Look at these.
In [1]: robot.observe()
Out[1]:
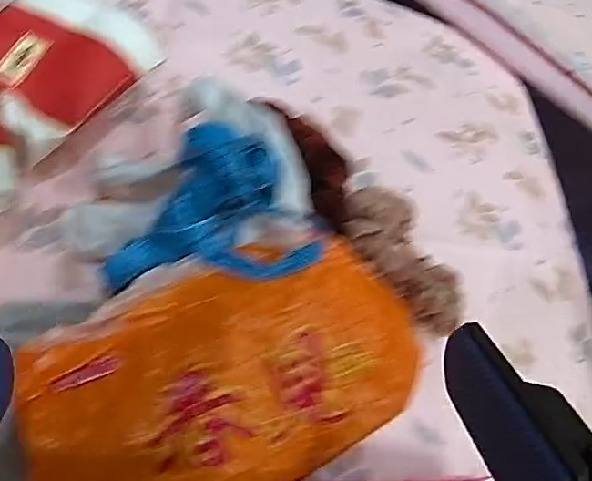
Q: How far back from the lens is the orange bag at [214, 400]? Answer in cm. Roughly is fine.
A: about 17 centimeters
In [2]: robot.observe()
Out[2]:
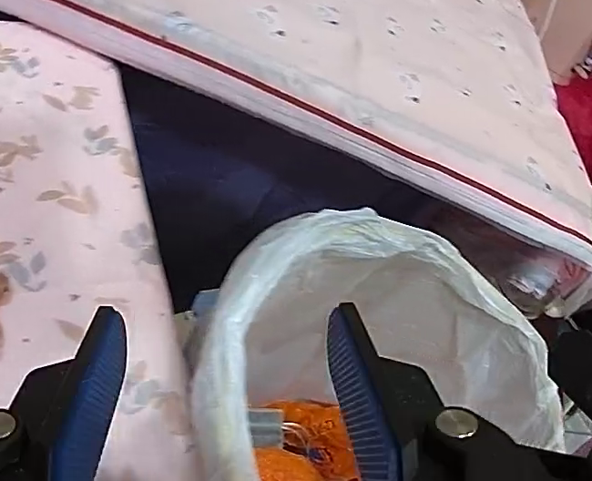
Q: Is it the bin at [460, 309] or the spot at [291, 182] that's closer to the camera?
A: the bin at [460, 309]
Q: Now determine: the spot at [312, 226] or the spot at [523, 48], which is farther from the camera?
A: the spot at [523, 48]
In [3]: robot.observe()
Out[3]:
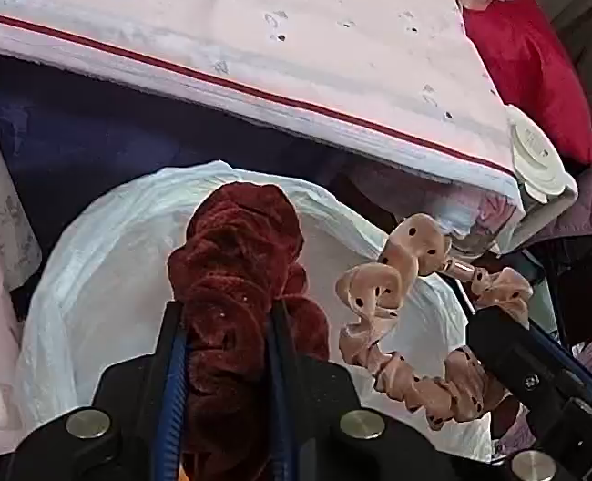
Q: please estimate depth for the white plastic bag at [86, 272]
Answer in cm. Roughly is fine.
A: about 25 centimeters
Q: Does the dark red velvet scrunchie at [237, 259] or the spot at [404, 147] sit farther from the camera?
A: the spot at [404, 147]
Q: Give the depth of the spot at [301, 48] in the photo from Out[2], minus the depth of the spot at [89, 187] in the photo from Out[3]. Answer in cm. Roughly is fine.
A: -25 centimeters
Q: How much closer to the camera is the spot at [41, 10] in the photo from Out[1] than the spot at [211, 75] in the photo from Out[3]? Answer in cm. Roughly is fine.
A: 12 centimeters
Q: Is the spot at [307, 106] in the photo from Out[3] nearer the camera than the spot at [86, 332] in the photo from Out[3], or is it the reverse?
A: the spot at [86, 332] in the photo from Out[3]
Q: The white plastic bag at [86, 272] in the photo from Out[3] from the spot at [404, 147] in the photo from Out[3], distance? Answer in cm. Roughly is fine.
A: about 24 centimeters
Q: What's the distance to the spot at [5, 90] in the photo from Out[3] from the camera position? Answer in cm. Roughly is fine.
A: about 54 centimeters
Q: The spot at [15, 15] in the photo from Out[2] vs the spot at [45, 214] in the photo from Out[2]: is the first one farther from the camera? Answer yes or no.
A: yes
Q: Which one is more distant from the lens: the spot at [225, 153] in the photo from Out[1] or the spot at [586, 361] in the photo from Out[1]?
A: the spot at [586, 361] in the photo from Out[1]
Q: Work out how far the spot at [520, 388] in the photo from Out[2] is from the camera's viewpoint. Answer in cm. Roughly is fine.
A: about 37 centimeters
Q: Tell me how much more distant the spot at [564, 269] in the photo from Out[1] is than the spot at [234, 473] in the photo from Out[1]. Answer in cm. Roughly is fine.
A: about 15 centimeters
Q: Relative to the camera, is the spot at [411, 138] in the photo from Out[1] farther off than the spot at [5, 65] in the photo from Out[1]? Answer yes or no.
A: yes
